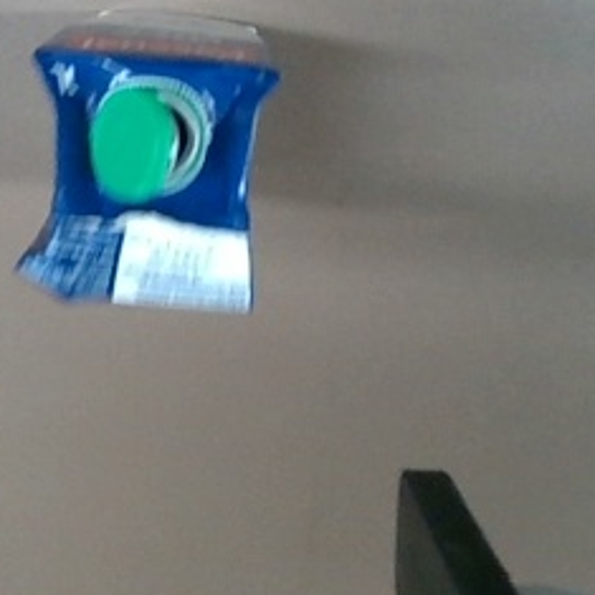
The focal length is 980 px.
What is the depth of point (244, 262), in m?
0.273
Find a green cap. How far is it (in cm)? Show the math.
Position in the image: (132, 127)
Opposite edges: (134, 89), (134, 201)
Span in pixels = 201 - 89 = 112 px
Actual span ≈ 3.0 cm
Depth = focal length × actual span / span in pixels = 980 × 3.0 / 112 = 26.2 cm
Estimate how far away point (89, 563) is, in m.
0.515
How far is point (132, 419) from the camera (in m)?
0.498
